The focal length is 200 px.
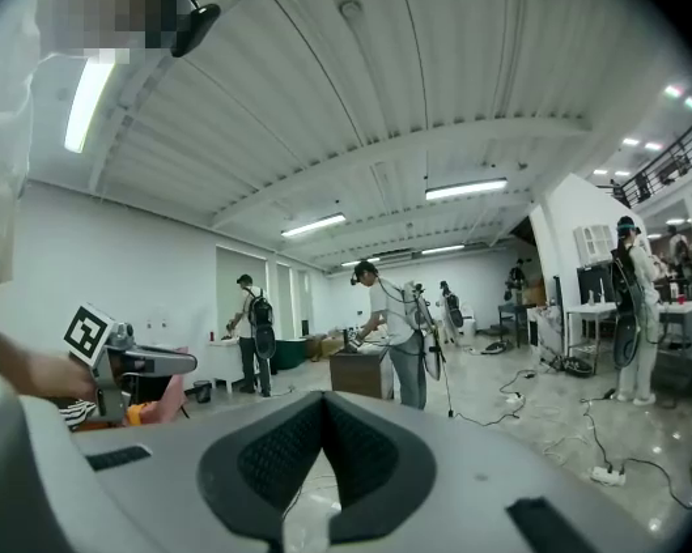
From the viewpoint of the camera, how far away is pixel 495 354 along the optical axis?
3.40 metres

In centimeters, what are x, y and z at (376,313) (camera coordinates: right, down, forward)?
(26.3, 31.4, 169.0)

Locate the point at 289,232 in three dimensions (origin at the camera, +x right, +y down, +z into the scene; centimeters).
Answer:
(-98.9, -80.3, 337.8)

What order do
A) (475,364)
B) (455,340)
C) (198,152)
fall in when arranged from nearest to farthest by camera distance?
(198,152)
(475,364)
(455,340)

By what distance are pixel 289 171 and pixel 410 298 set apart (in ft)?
6.99

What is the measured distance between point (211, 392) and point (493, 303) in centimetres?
707.4

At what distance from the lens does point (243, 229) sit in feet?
12.18

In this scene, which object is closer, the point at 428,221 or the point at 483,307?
the point at 428,221

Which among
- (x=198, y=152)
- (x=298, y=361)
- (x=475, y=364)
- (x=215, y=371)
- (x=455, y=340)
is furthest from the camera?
(x=455, y=340)

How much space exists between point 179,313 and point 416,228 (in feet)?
17.20

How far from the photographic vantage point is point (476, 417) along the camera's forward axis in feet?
5.06

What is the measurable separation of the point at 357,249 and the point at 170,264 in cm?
450.0

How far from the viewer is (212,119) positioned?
1328 mm

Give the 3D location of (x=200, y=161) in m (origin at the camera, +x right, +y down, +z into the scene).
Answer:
(-1.651, -1.390, 1.766)

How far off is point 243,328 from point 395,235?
425.7 centimetres

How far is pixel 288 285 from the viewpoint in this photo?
5322 millimetres

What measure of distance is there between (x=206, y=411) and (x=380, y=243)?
528.5cm

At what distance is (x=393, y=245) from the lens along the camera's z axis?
5.51 m

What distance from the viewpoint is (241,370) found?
2795 millimetres

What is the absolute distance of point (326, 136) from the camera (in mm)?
1904

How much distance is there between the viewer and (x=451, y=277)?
18.512 feet

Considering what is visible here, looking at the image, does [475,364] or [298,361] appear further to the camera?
[298,361]

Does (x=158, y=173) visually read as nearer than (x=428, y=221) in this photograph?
Yes
